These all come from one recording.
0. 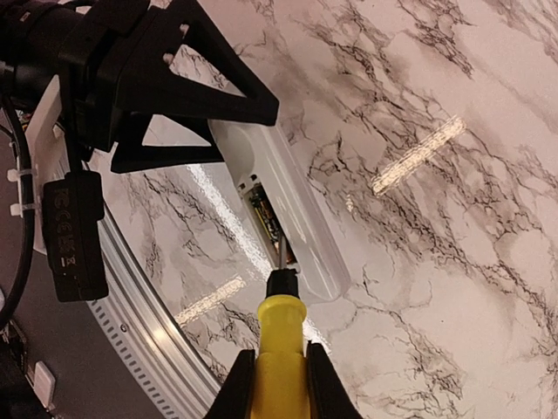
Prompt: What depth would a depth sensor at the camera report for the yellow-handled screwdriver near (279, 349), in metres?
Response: It's 0.087 m away.

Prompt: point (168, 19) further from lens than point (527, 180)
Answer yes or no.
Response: No.

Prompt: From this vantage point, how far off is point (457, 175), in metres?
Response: About 0.218 m from the camera.

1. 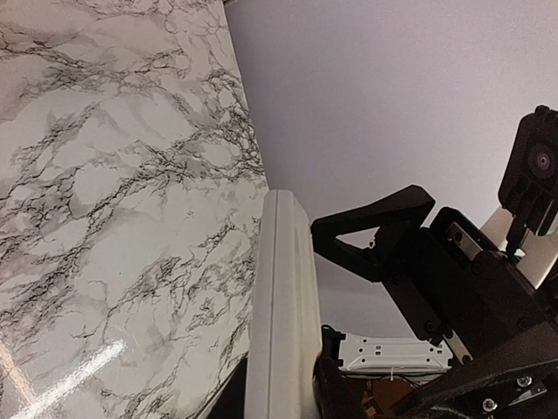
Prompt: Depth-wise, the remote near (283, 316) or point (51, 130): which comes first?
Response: It's the remote near (283, 316).

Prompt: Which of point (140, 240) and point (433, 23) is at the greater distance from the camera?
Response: Point (433, 23) is more distant.

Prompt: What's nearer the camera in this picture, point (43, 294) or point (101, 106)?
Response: point (43, 294)

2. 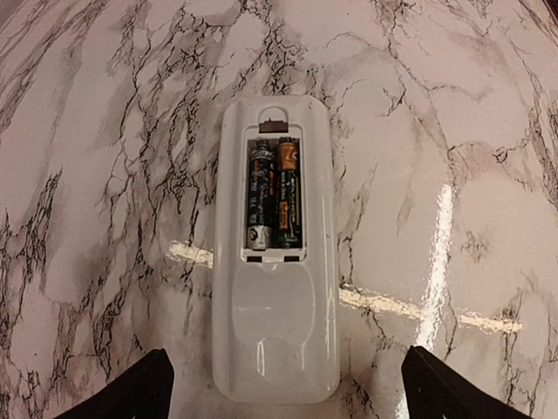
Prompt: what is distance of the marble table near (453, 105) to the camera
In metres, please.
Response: About 0.147 m.

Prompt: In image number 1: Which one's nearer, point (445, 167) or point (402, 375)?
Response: Point (402, 375).

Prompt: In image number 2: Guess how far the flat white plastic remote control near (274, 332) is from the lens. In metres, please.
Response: Its depth is about 0.097 m.

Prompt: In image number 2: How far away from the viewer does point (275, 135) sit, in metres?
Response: 0.120 m, roughly.

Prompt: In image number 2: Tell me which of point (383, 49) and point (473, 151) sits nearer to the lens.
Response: Pretty sure it's point (473, 151).

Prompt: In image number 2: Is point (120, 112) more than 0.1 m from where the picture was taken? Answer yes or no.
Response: Yes.

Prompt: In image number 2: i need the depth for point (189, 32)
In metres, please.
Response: Looks like 0.169 m.

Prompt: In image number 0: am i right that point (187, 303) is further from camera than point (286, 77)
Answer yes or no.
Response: Yes.

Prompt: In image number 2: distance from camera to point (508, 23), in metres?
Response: Roughly 0.174 m from the viewpoint.

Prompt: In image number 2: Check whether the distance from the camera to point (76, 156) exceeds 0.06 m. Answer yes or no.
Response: Yes.

